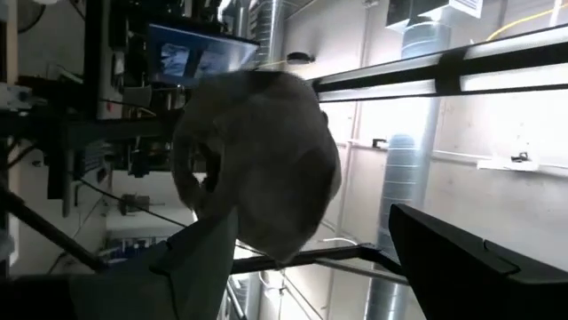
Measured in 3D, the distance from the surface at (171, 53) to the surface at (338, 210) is 2.82 meters.
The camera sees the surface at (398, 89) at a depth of 1.61 meters.
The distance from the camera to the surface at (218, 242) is 0.08 meters.
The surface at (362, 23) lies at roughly 3.33 meters from the camera.
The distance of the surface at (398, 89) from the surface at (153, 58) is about 1.28 meters.
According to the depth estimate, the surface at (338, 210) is 3.60 meters from the camera.
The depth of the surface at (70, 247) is 0.64 meters.
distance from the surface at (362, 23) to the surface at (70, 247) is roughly 3.52 meters
